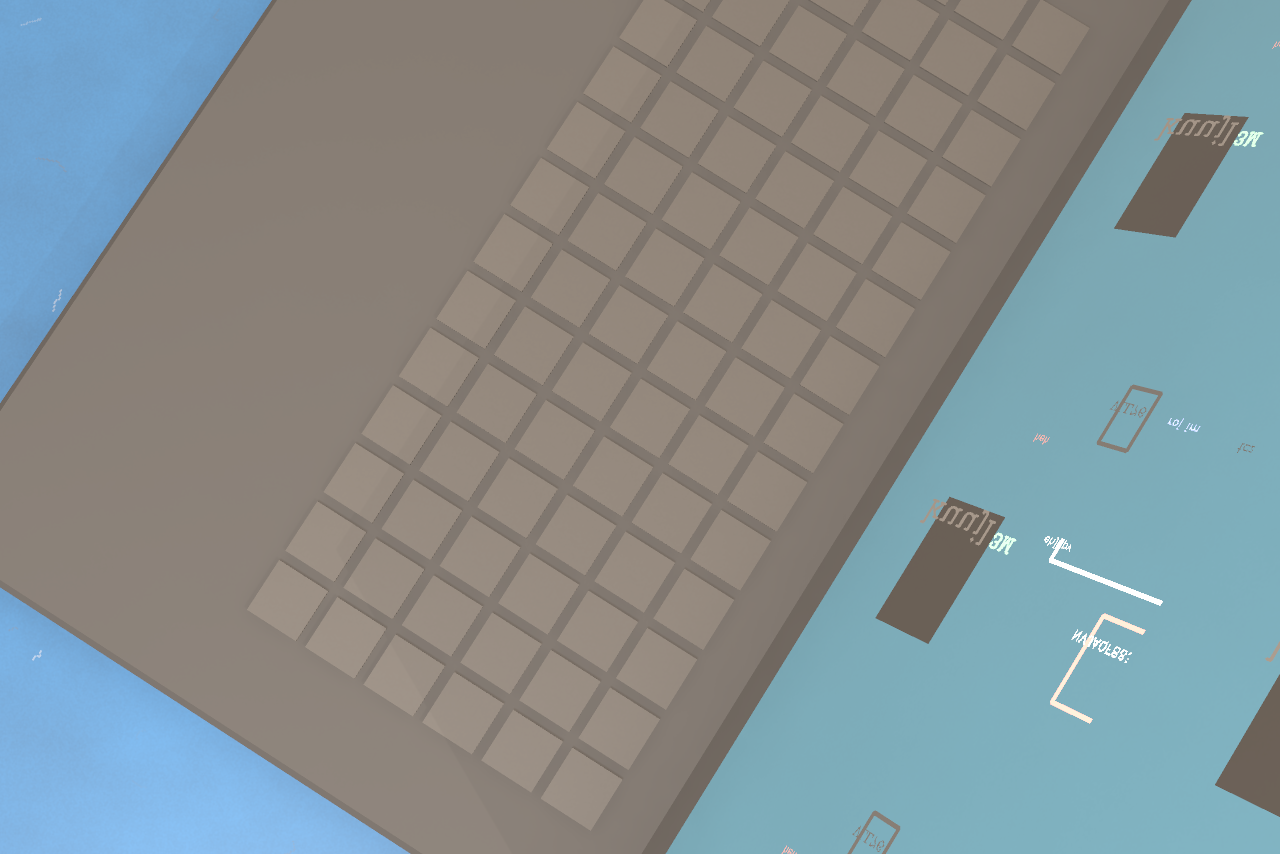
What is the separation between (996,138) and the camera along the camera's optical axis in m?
0.526

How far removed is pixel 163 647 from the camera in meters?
0.511

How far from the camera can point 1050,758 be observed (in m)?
0.414

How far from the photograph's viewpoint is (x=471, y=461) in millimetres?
516

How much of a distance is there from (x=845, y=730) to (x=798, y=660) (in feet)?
0.108

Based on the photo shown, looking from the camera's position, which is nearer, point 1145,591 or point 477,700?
point 1145,591

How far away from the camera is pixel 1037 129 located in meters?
0.527

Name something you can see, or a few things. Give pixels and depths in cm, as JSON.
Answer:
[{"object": "laptop", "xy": [698, 424], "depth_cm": 51.7}]

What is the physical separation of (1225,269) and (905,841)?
0.158 metres

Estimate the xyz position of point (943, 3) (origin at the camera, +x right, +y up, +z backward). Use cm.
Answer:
(8.6, 12.0, -53.0)

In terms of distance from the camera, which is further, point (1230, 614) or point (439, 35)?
point (439, 35)

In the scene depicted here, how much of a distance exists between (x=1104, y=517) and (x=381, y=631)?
0.196m

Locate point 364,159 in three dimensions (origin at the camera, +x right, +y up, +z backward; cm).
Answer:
(-7.7, 7.5, -52.7)

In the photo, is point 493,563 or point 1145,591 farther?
point 493,563

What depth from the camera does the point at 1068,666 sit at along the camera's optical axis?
42.5cm

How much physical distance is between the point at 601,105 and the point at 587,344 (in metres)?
0.068

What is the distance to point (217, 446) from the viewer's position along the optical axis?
0.518m

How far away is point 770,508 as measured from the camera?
1.686 feet
